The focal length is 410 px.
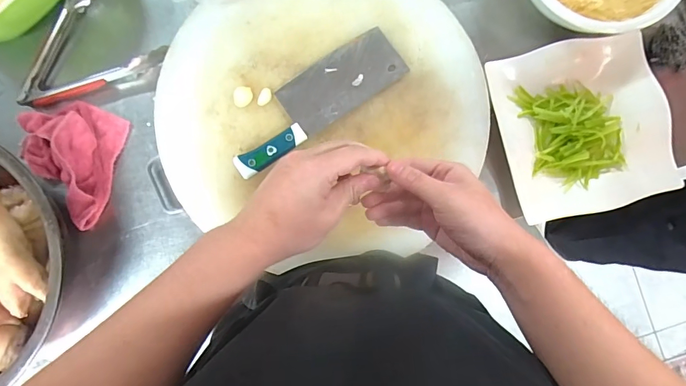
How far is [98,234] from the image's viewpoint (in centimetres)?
58.3

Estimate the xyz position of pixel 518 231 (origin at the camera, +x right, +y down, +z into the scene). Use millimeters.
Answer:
(148, 32, 341)

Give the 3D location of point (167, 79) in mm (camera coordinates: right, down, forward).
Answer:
(-244, -157, 561)

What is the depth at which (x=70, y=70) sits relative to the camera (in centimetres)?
61.3

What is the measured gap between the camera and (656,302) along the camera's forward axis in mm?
1440

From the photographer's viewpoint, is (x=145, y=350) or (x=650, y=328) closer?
(x=145, y=350)

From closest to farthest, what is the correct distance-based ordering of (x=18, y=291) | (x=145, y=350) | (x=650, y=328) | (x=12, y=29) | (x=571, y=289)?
(x=145, y=350), (x=571, y=289), (x=18, y=291), (x=12, y=29), (x=650, y=328)

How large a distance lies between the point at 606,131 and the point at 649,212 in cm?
49.9

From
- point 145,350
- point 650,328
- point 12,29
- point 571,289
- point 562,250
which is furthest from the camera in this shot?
point 650,328

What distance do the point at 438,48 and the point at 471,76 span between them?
0.204 feet

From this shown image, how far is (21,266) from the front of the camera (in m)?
0.483

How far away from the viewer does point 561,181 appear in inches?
23.43

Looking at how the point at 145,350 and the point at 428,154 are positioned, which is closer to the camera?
the point at 145,350

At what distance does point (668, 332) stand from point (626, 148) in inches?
48.95

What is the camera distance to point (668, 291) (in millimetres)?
1439

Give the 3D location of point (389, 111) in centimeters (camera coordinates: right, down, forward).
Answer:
(6.7, -11.6, 57.5)

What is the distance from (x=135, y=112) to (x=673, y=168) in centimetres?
79.5

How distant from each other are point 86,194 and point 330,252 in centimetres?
34.6

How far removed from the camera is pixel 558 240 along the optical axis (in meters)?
1.314

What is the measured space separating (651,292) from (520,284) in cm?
148.3

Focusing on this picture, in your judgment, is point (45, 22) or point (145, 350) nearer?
point (145, 350)

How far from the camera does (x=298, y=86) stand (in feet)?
1.856

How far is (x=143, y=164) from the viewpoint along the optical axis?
23.13 inches
